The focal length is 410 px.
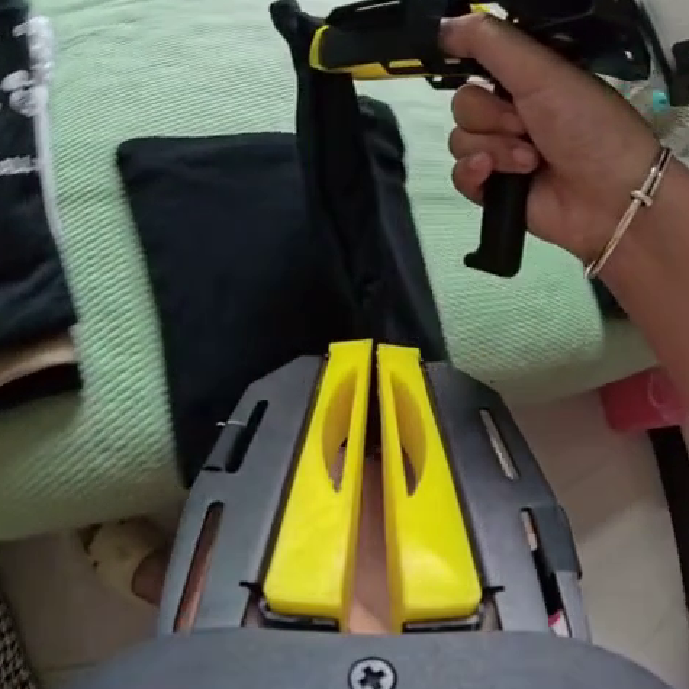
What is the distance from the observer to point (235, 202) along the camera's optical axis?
34.9 cm

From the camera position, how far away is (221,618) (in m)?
0.057

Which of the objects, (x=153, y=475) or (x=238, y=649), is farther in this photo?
(x=153, y=475)

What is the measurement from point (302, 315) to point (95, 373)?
0.173 meters

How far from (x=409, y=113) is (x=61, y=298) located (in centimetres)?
45.6

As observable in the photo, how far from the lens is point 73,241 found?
0.295m

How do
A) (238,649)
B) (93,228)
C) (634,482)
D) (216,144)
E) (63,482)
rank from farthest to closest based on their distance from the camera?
(634,482)
(216,144)
(93,228)
(63,482)
(238,649)

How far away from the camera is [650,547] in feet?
3.221

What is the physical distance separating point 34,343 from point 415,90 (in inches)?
21.56

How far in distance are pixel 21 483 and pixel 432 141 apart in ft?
1.836

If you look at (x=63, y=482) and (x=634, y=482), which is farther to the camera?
(x=634, y=482)

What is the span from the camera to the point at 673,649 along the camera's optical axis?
891 millimetres

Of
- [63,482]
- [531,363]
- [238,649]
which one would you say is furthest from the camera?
[531,363]

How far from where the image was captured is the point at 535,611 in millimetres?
55

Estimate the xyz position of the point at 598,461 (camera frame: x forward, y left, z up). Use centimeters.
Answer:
(100.7, -74.1, -33.9)

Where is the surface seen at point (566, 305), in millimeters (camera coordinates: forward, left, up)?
(456, -275, 52)

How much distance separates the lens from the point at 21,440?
243mm

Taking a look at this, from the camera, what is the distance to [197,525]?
2.82 inches

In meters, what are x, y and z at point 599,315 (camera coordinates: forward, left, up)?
(0.475, -0.340, 0.043)

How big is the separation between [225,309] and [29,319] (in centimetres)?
14.7

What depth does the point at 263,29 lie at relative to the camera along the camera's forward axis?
45.6 centimetres

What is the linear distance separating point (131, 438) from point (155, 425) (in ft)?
0.072
